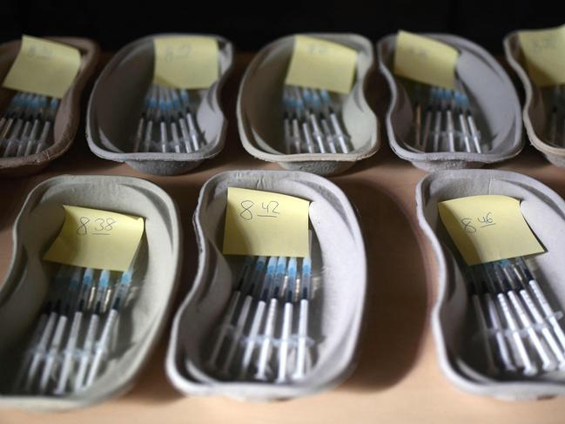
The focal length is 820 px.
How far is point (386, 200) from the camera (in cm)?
78.0
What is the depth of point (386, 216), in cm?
76.7
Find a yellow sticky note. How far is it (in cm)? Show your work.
Pixel: (487, 228)
Endpoints: (439, 211), (542, 247)
Span in pixels = √((542 − 439)² + (247 − 211)²) = 109 px
True span ≈ 9.8 cm
Depth = focal length × true span / span in pixels = 820 × 9.8 / 109 = 73.7 cm
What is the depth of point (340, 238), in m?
0.72
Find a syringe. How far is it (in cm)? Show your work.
Pixel: (75, 332)
Endpoints: (59, 393), (90, 268)
Span in pixels = √((90 − 59)² + (393 − 268)²) = 129 px
True span ≈ 10.7 cm
Depth = focal length × true span / span in pixels = 820 × 10.7 / 129 = 68.0 cm
